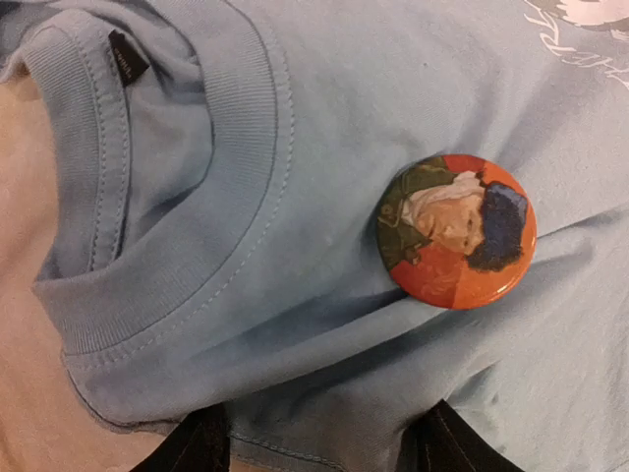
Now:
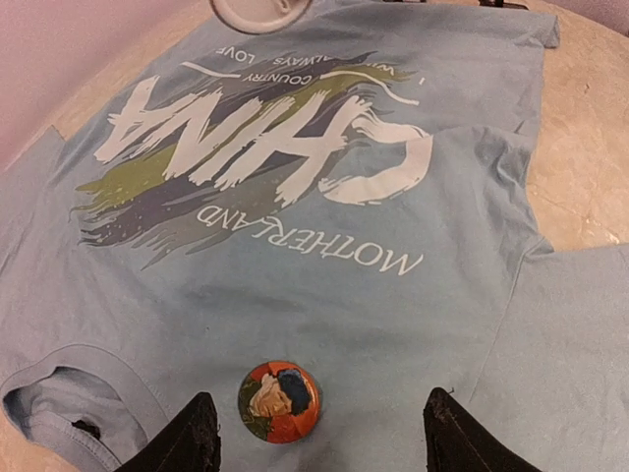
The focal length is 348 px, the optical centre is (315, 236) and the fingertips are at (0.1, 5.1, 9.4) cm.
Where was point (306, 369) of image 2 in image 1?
[533, 209]
